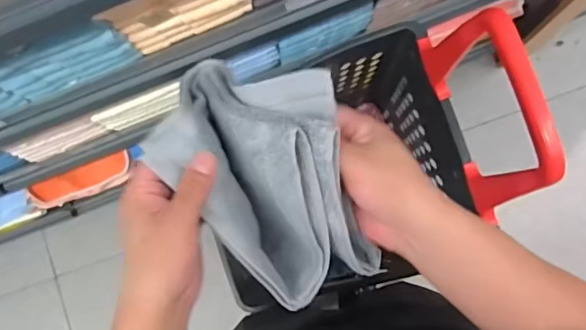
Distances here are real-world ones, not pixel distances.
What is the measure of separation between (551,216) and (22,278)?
1.716m

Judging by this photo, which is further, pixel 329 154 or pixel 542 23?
pixel 542 23

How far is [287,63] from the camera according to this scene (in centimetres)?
107.3

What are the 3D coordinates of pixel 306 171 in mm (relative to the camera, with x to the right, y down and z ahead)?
(10, 5, 378)

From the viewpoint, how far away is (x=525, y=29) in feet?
4.078

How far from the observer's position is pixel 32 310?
1903 mm

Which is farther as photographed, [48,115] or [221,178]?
[48,115]

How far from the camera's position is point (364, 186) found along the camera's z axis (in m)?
0.382

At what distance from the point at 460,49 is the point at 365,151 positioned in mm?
414

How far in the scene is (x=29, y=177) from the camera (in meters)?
1.207

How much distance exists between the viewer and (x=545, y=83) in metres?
1.487

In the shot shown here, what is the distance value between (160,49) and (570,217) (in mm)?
1253

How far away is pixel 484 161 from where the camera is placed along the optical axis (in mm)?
1582

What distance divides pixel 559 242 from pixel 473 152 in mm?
352

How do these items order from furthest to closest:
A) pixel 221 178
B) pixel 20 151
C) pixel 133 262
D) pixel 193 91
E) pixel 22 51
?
pixel 20 151 > pixel 22 51 > pixel 193 91 > pixel 221 178 > pixel 133 262

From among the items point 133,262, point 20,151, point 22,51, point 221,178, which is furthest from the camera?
point 20,151

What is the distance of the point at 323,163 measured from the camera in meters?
0.369

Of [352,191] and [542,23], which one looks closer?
[352,191]

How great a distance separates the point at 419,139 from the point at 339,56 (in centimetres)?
22.2

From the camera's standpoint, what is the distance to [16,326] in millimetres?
1939

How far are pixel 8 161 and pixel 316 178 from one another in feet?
3.150

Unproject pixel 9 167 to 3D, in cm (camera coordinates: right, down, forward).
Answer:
(-62.2, 0.5, 113.2)

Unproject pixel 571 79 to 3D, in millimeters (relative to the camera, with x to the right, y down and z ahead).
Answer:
(812, -249, 1506)
